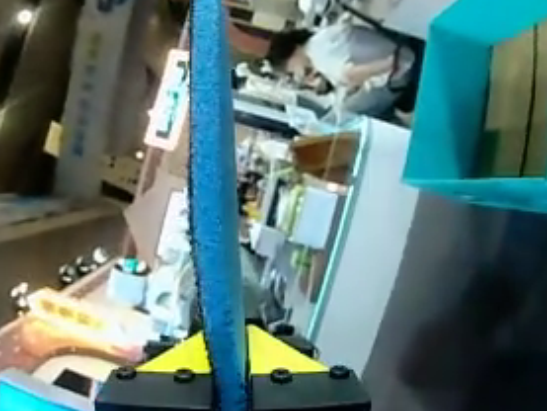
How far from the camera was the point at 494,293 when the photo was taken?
0.54 m

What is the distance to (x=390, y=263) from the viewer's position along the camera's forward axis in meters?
1.40

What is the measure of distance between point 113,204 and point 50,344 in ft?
10.90

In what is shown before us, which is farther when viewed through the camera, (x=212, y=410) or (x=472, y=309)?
(x=472, y=309)

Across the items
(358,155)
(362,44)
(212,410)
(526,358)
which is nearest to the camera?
(212,410)

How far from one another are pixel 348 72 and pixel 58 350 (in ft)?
14.09

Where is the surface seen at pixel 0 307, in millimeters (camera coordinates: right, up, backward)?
(-3611, -1450, -4611)

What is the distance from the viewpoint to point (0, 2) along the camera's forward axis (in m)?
4.73

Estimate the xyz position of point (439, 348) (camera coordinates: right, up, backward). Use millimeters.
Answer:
(285, -245, -641)

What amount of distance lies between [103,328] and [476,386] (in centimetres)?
481.0

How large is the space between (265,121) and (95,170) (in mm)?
4850

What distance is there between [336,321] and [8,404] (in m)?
1.27

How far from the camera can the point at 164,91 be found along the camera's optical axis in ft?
21.47

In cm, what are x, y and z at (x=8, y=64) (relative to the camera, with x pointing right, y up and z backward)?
(-417.9, 220.7, -535.6)

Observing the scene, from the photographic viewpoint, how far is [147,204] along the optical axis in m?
6.71

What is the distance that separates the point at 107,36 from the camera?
5835 millimetres

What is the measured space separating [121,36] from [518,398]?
6711mm

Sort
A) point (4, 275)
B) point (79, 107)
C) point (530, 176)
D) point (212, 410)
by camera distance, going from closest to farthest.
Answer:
point (212, 410) < point (530, 176) < point (4, 275) < point (79, 107)

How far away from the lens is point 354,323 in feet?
4.48

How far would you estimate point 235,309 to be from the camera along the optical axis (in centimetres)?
8.8

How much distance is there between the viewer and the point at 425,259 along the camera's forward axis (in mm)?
793

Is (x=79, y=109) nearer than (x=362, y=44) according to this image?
No
